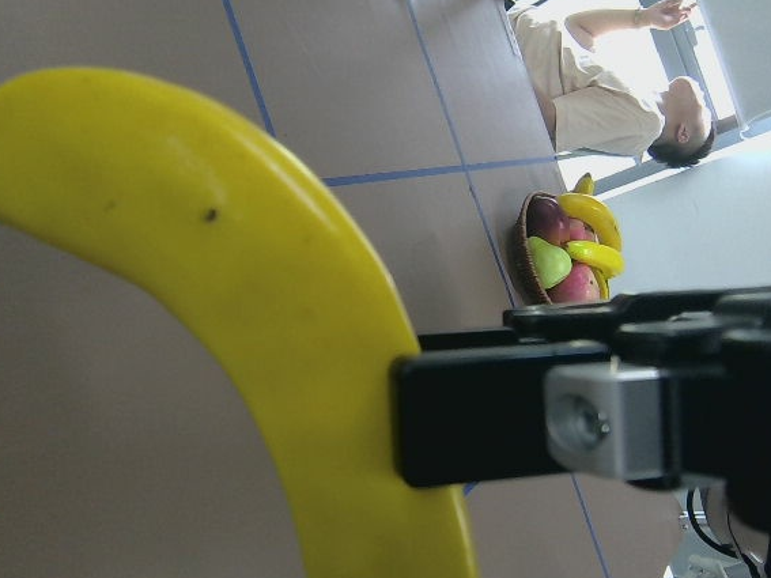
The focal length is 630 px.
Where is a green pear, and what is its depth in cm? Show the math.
Location: (552, 264)
Endpoints: (543, 240), (559, 280)
Apparent size = sqrt((559 - 543)**2 + (280 - 240)**2) = 43 px
Physical size ~ 6.9 cm
Distance = focal length * physical size / apparent size = 630 * 6.9 / 43 = 101.1 cm
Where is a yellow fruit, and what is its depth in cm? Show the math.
Location: (121, 167)
Endpoints: (6, 83), (473, 564)
Apparent size = sqrt((473 - 6)**2 + (564 - 83)**2) = 670 px
Physical size ~ 12.7 cm
Distance = focal length * physical size / apparent size = 630 * 12.7 / 670 = 11.9 cm
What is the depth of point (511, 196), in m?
1.072
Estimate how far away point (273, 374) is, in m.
0.113
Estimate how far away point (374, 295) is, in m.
0.112
